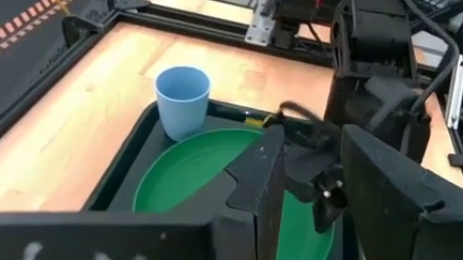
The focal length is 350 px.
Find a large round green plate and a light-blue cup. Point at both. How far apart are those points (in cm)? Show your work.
Large round green plate: at (198, 157), depth ≈ 51.6 cm
Light-blue cup: at (181, 82), depth ≈ 52.6 cm
Difference across the image ≈ 11.5 cm
Depth difference = 52.6 − 51.6 = 1.0 cm
Total distance = √(difference across the image² + depth difference²) = √(11.5² + 1.0²) = 11.5 cm
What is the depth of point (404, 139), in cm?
30.1
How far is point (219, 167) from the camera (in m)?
0.517
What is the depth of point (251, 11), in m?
0.874
